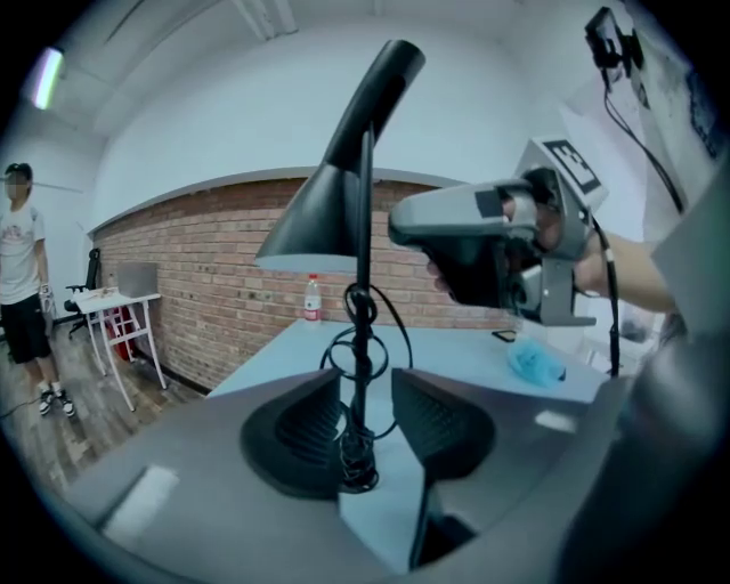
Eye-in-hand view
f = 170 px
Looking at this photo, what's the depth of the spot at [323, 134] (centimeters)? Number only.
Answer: 56.6
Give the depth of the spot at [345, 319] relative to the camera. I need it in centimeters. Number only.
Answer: 81.4
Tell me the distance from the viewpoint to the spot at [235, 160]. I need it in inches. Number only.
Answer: 22.7
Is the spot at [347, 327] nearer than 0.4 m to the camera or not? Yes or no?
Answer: no
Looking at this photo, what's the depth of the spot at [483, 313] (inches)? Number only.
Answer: 31.5
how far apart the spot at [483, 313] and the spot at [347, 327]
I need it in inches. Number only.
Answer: 27.6
